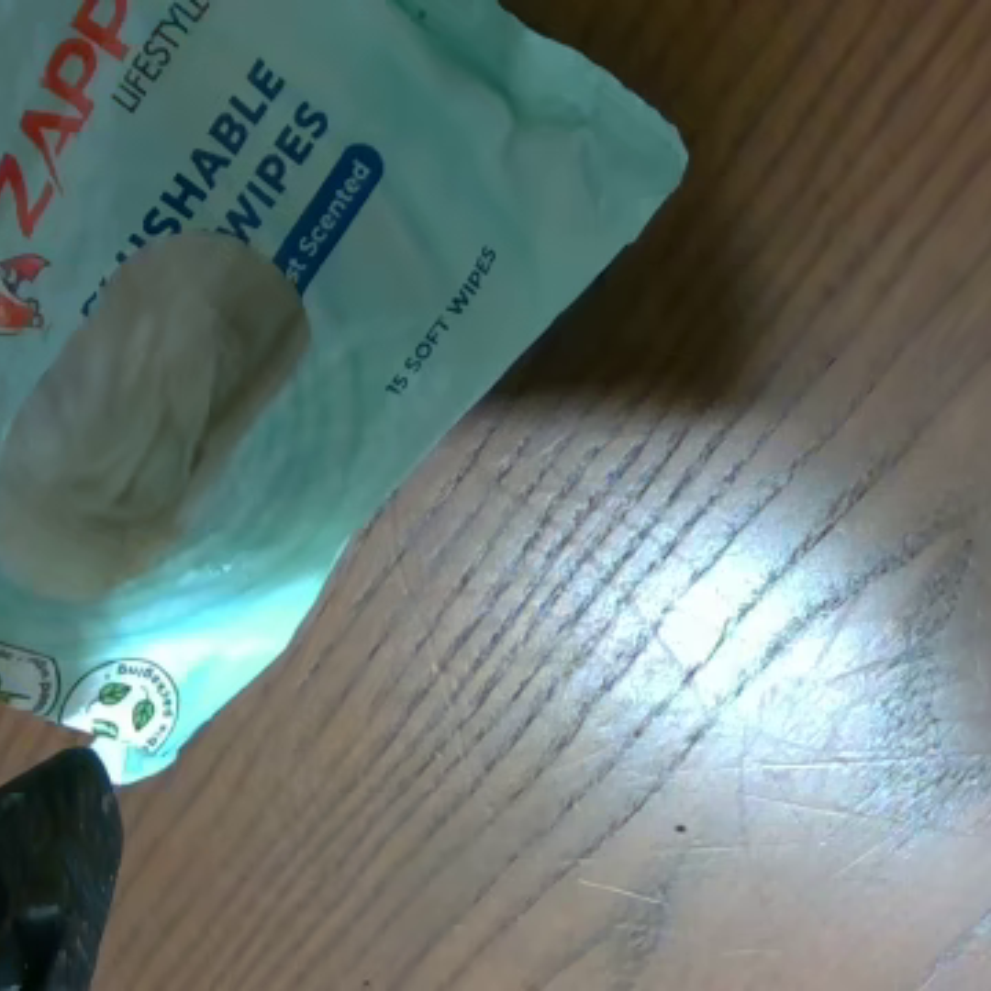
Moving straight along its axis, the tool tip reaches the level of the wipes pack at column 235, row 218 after 2.7 cm.
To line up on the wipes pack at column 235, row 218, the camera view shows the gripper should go up.
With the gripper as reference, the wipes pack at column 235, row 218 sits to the left.
